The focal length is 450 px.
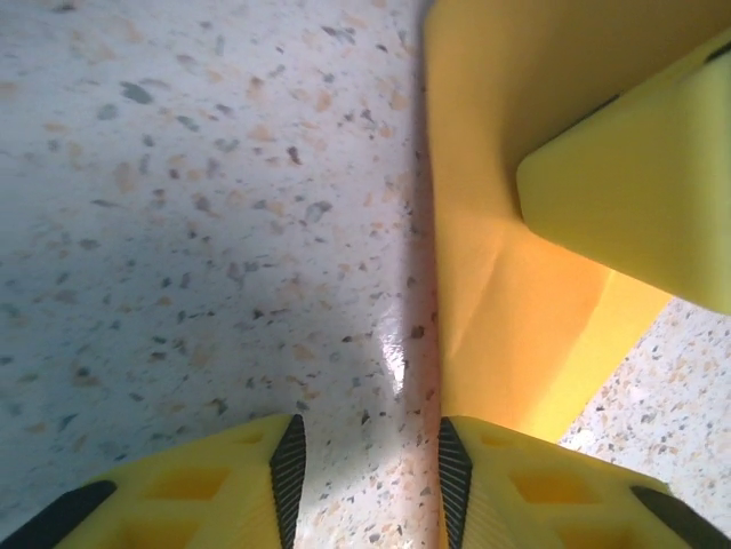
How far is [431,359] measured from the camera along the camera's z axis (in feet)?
0.350

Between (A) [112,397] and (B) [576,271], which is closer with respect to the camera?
(A) [112,397]

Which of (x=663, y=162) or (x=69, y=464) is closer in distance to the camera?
(x=663, y=162)

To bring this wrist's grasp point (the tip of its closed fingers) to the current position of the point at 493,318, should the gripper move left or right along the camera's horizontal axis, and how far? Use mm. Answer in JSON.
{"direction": "right", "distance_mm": 31}

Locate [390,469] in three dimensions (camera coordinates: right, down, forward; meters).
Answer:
(0.006, 0.047, 0.107)

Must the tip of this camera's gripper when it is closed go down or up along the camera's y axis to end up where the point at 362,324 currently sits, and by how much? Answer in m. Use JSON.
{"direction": "up", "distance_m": 0.023}

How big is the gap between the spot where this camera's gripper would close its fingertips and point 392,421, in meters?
0.013

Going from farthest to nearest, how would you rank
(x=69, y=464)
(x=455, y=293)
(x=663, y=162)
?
(x=455, y=293) > (x=69, y=464) > (x=663, y=162)

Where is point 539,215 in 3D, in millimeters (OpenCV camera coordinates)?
(37, -13, 95)

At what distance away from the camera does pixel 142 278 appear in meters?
0.082

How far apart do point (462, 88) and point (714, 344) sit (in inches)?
4.78

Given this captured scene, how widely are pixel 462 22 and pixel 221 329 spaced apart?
0.084m

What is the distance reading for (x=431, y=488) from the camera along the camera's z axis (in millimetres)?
112

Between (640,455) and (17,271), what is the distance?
17.0 centimetres

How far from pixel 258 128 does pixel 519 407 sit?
9.3 cm

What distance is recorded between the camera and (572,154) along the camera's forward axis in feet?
0.254

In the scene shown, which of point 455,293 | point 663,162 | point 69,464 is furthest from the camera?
point 455,293

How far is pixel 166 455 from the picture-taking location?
0.071 m

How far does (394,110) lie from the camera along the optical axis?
0.095 meters

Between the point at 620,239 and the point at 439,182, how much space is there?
4.0 cm

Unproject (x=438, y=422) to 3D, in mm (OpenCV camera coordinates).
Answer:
(18, 37, 110)

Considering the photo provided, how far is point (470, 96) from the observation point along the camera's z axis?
0.102 meters

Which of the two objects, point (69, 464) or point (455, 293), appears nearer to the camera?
point (69, 464)

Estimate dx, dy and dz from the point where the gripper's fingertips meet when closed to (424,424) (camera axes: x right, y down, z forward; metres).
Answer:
(0.013, 0.003, 0.016)

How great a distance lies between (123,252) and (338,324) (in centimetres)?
4.4

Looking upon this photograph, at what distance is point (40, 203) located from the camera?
75 millimetres

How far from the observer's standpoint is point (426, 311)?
0.343ft
